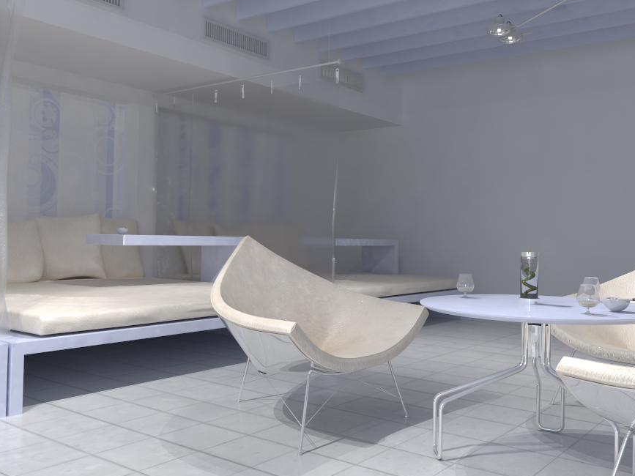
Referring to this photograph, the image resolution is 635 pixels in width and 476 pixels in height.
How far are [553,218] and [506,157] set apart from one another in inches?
30.0

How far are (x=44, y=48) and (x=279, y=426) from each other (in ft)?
10.5

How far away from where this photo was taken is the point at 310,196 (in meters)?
4.58

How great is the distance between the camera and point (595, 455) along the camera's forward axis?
2.31 metres

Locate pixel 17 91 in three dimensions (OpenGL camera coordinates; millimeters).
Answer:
(-2274, 1111, -4966)

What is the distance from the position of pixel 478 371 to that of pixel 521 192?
2.98 metres

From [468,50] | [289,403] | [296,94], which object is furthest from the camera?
[468,50]

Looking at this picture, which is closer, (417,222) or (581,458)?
(581,458)

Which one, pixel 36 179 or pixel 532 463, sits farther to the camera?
pixel 36 179

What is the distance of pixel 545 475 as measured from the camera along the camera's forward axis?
2.10m

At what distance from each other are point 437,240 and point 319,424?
4.41 meters

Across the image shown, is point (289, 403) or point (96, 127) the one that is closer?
point (289, 403)

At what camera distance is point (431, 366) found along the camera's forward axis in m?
3.87

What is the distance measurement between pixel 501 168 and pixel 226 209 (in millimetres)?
2875

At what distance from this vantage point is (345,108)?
20.5 feet

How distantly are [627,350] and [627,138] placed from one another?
3.42 m

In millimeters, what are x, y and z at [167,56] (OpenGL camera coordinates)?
(-1055, 1281, -4567)

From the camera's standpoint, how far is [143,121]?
5622 mm

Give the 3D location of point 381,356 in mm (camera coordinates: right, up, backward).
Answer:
(255, -466, -2567)

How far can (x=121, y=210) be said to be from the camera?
225 inches

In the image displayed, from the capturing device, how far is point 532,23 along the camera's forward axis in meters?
5.03

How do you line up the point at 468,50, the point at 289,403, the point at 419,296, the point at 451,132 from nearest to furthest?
the point at 289,403 → the point at 419,296 → the point at 468,50 → the point at 451,132

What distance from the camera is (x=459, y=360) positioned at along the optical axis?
4.07m
